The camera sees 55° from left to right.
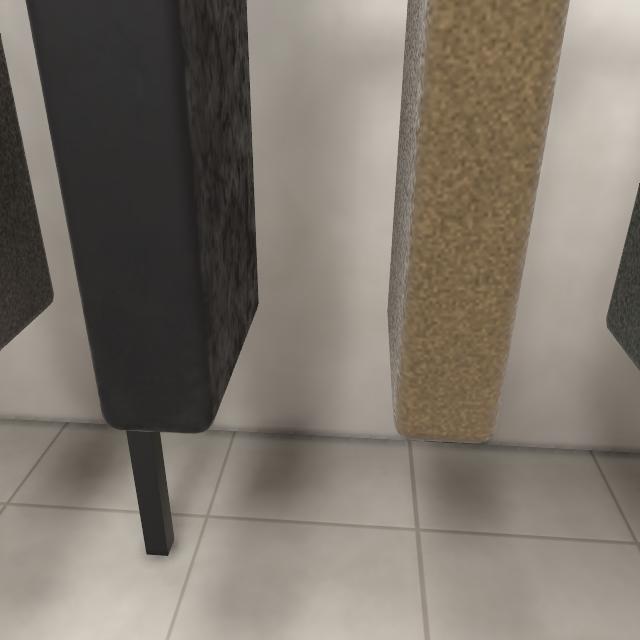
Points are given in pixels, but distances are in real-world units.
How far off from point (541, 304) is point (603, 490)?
0.608 metres

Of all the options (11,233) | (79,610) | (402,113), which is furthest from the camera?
(79,610)

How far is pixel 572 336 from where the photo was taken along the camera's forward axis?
1.853 metres

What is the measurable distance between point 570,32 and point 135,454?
1.474 m

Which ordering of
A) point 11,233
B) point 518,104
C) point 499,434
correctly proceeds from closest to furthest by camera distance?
point 518,104, point 11,233, point 499,434

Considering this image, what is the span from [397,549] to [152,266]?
1.170 m

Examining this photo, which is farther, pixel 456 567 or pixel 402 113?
pixel 456 567

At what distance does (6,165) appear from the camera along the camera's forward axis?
115.8 cm

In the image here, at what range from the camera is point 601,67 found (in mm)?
1516

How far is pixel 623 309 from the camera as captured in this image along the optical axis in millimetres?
1192

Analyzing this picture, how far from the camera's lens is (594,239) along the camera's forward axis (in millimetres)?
1713

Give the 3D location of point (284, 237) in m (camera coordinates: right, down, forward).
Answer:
(-0.104, -0.241, 1.779)

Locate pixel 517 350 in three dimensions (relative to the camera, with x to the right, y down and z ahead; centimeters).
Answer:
(61.2, 9.4, 188.8)

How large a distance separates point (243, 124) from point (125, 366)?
483 millimetres

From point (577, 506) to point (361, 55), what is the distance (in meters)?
1.412

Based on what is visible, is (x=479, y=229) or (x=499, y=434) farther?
(x=499, y=434)

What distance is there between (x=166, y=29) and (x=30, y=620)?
1.391m

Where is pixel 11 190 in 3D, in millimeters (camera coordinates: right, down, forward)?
(-596, -250, 1178)

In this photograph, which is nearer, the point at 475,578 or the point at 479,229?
the point at 479,229

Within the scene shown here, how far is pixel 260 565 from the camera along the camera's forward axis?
5.255 feet

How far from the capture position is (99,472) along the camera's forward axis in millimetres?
1918

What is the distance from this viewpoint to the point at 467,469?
6.386 feet

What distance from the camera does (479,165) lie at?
0.742m
